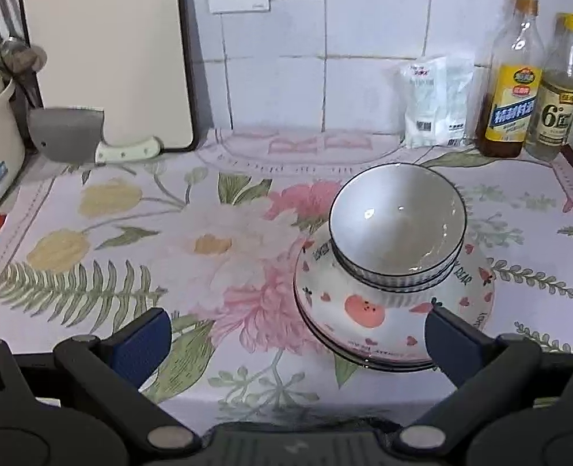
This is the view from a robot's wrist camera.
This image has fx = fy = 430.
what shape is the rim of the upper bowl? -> round
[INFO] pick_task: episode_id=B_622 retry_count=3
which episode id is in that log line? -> The episode id is B_622.
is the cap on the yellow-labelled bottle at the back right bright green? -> no, it's brown
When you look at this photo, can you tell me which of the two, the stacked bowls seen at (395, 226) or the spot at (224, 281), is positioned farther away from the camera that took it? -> the spot at (224, 281)
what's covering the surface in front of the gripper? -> a floral-patterned tablecloth
